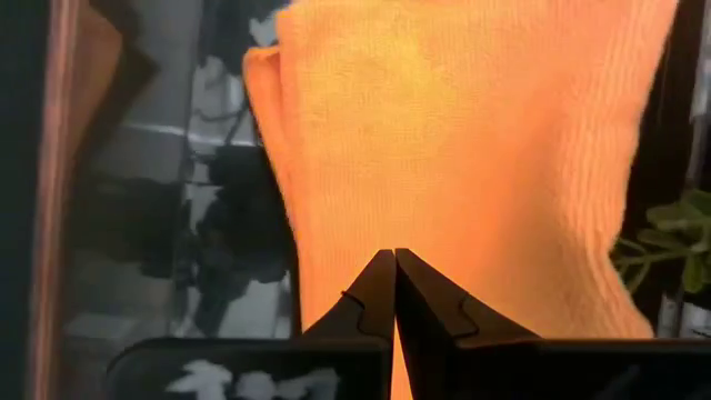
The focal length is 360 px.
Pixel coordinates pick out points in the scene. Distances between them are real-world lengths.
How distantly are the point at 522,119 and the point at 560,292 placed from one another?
72mm

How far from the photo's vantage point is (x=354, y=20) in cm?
14.9

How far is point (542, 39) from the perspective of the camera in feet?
0.494

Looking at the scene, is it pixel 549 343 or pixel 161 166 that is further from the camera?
pixel 161 166

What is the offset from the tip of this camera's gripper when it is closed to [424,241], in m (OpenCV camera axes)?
(0.018, -0.002, 0.044)

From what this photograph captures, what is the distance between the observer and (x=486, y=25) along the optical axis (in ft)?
0.504

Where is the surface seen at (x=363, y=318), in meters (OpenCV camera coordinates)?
(0.001, 0.020, 0.063)

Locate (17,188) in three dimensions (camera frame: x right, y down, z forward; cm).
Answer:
(-12.5, -0.5, 13.1)

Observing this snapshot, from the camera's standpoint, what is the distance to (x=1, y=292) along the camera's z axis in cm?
13.1

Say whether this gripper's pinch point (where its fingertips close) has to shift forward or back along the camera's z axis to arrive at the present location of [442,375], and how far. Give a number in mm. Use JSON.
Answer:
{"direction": "back", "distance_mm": 47}

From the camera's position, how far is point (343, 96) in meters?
0.150

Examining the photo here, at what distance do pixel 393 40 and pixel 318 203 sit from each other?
0.076m

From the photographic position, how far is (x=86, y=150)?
13.7 cm

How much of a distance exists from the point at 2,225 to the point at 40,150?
0.099 ft

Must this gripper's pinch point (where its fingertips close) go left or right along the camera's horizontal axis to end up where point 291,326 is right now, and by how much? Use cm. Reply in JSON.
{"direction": "left", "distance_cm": 4.0}

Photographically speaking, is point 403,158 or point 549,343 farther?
point 403,158

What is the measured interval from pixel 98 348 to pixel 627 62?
241 millimetres

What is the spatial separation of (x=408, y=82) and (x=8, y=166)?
0.155 metres

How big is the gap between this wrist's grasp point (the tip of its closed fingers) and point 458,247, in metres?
0.055

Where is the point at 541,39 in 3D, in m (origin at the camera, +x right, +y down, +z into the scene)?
(0.078, -0.069, 0.151)

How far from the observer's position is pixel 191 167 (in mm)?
148

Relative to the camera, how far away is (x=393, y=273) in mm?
86

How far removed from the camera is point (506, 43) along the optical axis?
153mm

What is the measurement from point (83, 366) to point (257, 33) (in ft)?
0.501
